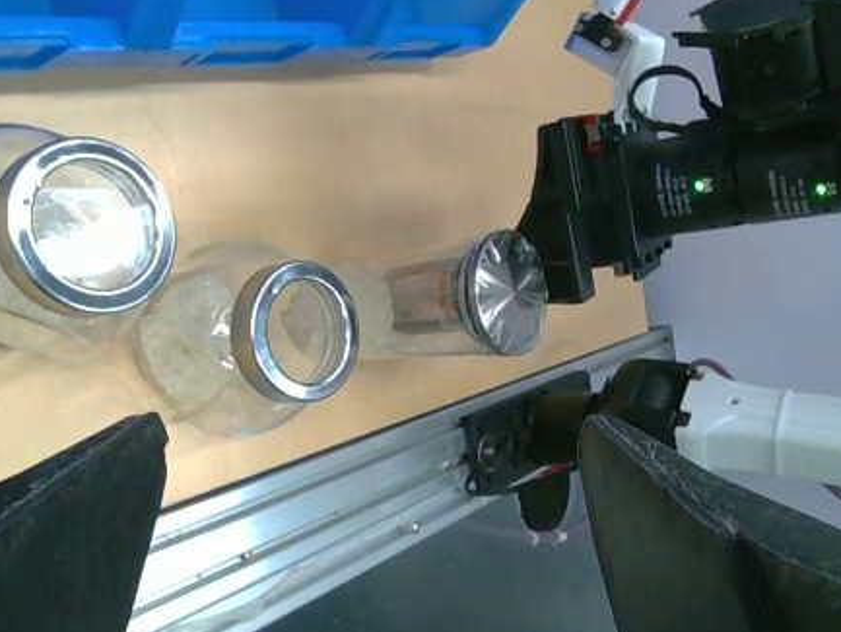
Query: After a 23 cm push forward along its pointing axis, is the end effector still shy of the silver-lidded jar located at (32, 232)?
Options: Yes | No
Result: No
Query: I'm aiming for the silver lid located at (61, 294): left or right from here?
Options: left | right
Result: left
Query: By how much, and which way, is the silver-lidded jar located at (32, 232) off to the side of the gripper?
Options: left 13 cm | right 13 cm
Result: left 13 cm
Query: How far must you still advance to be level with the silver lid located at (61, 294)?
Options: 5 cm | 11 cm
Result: 11 cm
